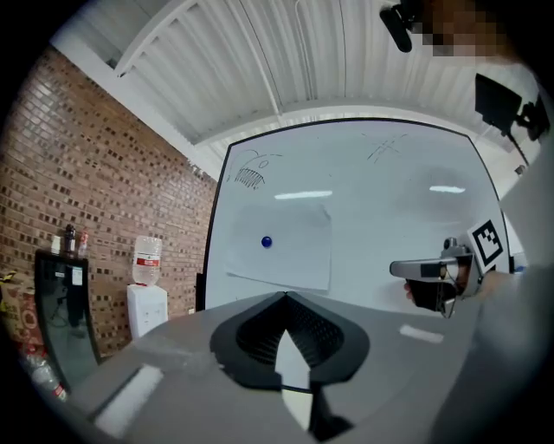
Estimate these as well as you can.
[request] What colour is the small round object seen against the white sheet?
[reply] Dark blue
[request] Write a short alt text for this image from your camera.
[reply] A fisheye view from a gripper facing a whiteboard beside a brick wall.
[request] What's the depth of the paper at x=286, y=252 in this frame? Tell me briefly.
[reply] 32.3 cm.
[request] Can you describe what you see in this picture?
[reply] A gripper points toward a large whiteboard with marker scribbles and a small round object in front of it, with a brick wall and a water dispenser to the left and another handheld device with a square black-and-white marker to the right.
